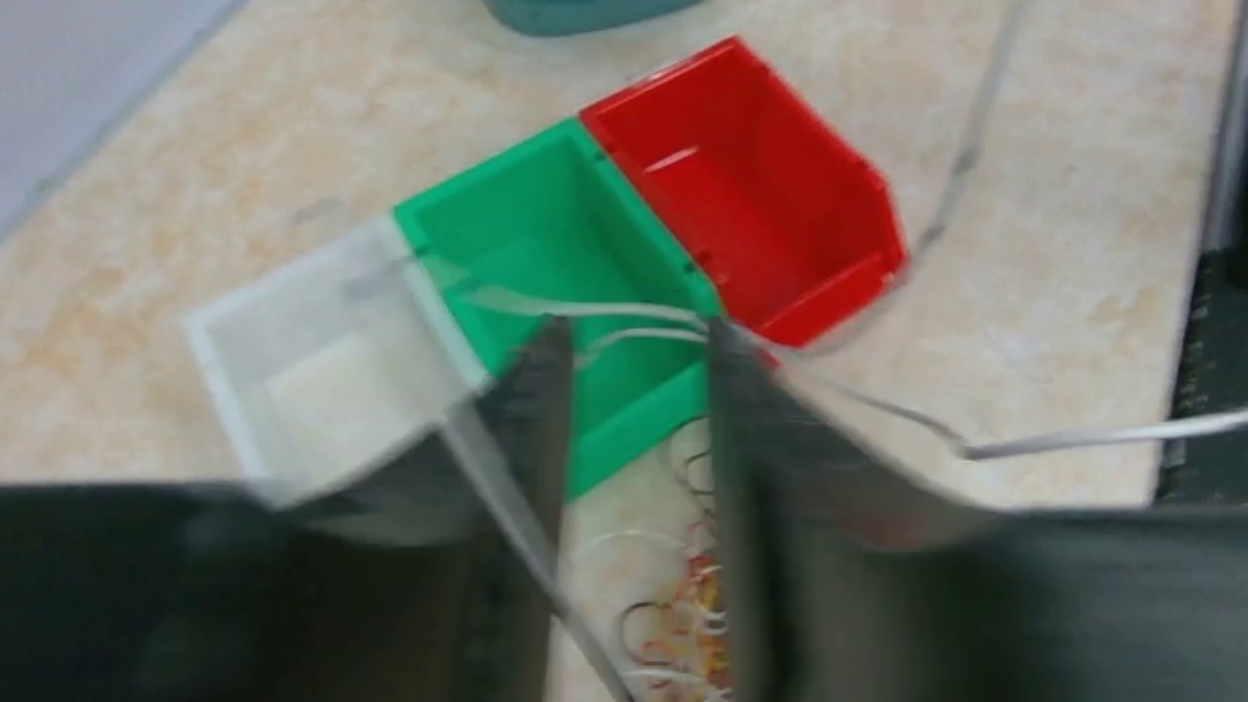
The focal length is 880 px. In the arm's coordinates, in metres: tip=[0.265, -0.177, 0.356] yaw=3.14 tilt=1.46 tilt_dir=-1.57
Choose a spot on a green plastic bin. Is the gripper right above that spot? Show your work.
Green plastic bin: pixel (548, 232)
Where the gripper would land: (691, 653)
Error right in the image ≈ -0.082 m
Error up in the image ≈ 0.244 m
Image right, in the arm's axes = (cos(yaw), sin(yaw)) = (cos(3.14), sin(3.14)) = (-1.000, 0.002)
Image up, in the arm's axes = (-sin(yaw), cos(yaw)) = (-0.002, -1.000)
Move = error right × image right + error up × image up = -0.082 × (-1.000, 0.002) + 0.244 × (-0.002, -1.000) = (0.082, -0.244) m
Goal = tip + move = (0.265, -0.177) + (0.082, -0.244) = (0.347, -0.421) m
Distance to move = √(0.082² + (-0.244)²) = 0.257 m
Lined up (within 0.02 m)? 0.257 ≥ 0.02, so no
